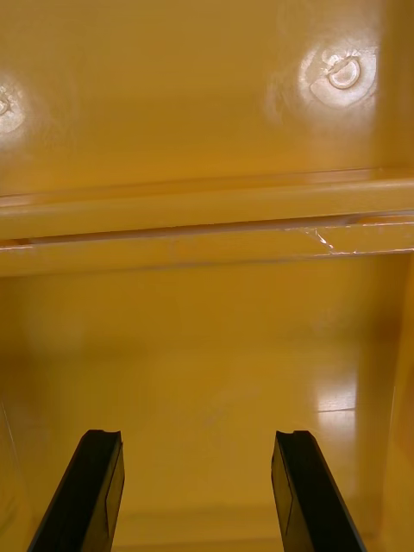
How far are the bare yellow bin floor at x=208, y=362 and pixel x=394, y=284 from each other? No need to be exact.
Roughly 143 millimeters

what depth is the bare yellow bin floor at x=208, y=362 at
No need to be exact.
Roughly 251 millimeters

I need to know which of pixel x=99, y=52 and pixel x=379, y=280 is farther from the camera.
Pixel x=379, y=280

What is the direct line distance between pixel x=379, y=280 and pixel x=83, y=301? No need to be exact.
Roughly 207 millimeters

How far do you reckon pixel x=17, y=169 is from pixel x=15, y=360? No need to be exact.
Roughly 136 millimeters

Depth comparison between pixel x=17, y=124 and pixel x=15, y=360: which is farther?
Pixel x=15, y=360

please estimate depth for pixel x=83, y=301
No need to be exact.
Roughly 237 millimeters

